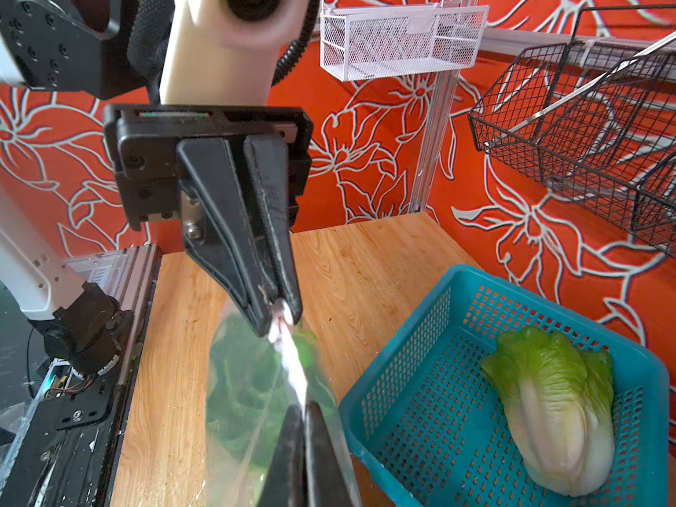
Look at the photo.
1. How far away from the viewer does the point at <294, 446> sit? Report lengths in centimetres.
approximately 7.4 cm
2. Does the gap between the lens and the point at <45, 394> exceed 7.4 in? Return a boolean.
true
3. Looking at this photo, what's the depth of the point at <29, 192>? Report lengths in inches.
approximately 21.2 in
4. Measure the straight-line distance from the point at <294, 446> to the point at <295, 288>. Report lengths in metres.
approximately 0.073 m
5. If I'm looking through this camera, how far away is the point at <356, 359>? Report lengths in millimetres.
approximately 507 mm
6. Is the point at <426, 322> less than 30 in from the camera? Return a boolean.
true
